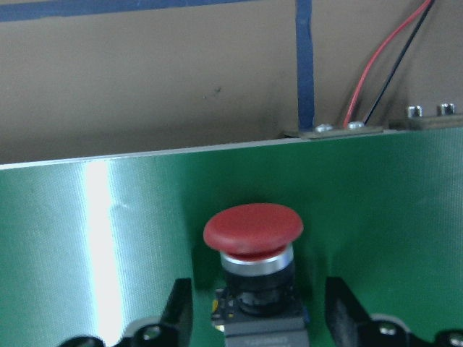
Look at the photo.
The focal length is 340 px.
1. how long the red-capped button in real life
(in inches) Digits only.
1.6
